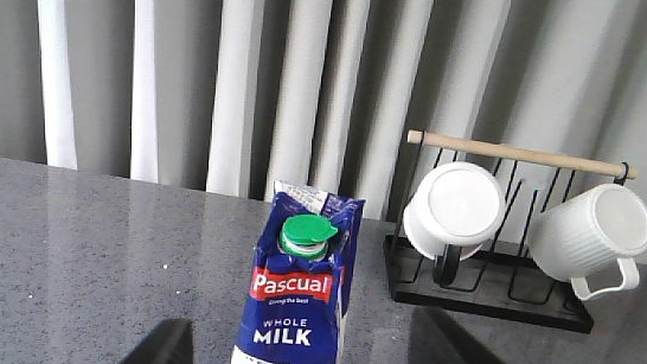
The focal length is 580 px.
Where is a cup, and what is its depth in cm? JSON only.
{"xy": [597, 229], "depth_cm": 56.5}
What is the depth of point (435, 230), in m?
0.573
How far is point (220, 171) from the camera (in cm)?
80.8
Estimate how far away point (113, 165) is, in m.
0.834
